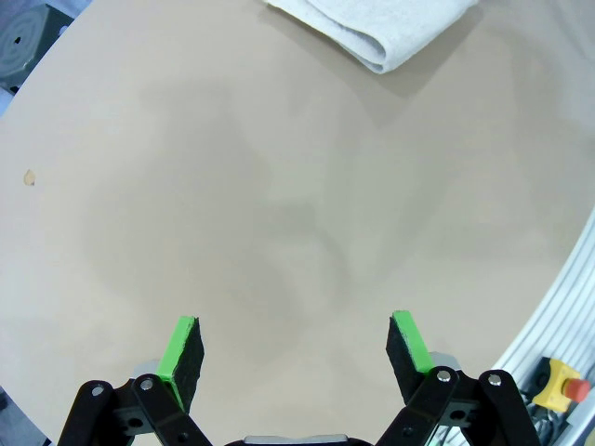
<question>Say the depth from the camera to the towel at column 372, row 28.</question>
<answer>Roughly 27.4 cm from the viewpoint.</answer>
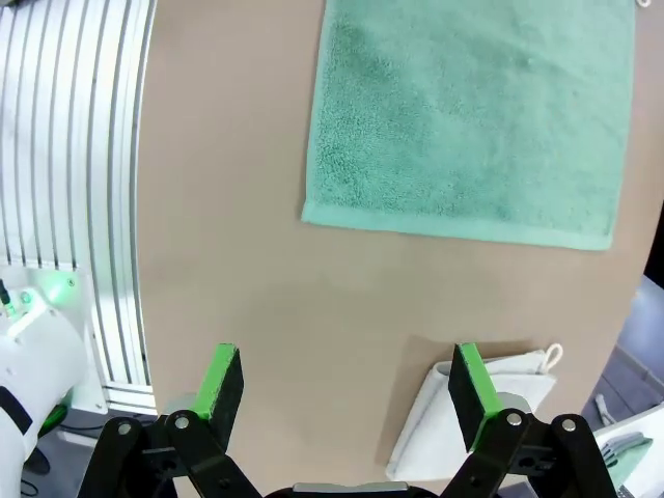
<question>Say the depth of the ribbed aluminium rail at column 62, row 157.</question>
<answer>Roughly 35.6 cm from the viewpoint.</answer>
